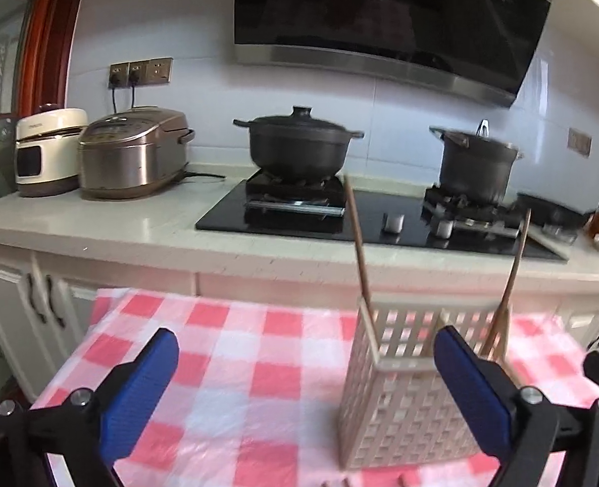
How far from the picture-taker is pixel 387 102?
904mm

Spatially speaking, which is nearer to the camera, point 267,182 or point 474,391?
point 474,391

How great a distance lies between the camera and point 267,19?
68.3 cm

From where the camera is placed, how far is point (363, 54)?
754 millimetres

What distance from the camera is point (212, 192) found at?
76.5 cm

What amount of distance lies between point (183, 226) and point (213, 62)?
65.3 centimetres

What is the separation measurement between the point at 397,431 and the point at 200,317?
328 mm

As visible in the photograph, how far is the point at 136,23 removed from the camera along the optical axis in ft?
2.59

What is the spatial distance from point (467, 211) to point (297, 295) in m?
0.45

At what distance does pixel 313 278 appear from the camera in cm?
44.9

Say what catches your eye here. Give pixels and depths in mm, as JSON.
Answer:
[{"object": "white counter", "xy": [106, 220], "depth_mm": 522}, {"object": "pink checked tablecloth", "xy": [227, 366], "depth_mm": 350}, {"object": "beige lattice utensil holder", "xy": [404, 397], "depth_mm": 181}, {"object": "black gas hob", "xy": [318, 220], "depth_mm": 596}]

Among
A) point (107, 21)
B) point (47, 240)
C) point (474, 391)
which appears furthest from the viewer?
point (107, 21)

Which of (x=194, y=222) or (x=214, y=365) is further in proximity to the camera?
(x=194, y=222)

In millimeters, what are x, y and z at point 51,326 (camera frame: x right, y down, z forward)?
(-574, 191, 534)

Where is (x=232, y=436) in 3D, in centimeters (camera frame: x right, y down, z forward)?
(-6.6, 18.6, 25.7)

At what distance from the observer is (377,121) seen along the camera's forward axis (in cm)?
92.8

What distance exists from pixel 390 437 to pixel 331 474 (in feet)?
0.24

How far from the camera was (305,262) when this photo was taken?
17.32 inches
